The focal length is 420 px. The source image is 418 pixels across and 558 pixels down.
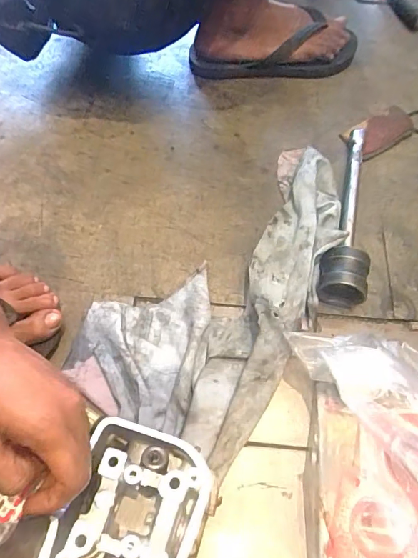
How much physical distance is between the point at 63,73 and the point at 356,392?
1.985ft

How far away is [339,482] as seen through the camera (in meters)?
0.386

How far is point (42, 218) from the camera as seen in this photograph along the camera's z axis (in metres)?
0.518

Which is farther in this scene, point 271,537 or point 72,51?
point 72,51

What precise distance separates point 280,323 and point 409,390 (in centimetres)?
12.9

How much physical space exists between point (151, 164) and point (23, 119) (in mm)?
203

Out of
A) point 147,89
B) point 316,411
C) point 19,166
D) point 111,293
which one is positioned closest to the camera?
point 316,411

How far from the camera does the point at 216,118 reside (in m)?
0.588

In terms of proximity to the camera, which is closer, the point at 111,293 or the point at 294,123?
the point at 111,293

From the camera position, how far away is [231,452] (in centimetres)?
38.0

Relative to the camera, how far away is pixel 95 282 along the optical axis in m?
0.478

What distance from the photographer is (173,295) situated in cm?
46.7

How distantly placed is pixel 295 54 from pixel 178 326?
42.7 cm

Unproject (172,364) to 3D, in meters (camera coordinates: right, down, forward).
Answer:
(-0.038, 0.089, 0.438)

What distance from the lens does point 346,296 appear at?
0.438m

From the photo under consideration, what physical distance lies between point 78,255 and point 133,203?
95 millimetres

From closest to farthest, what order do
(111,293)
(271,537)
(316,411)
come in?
(271,537) → (316,411) → (111,293)

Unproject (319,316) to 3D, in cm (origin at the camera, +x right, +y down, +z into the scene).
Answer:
(12.2, 4.1, 46.0)

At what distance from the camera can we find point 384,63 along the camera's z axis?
0.636 metres

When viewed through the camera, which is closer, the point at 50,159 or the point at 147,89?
the point at 50,159

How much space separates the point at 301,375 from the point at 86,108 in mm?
469

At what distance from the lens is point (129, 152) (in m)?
0.565

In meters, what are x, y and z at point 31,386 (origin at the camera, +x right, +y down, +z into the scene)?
(-0.113, 0.068, 0.268)
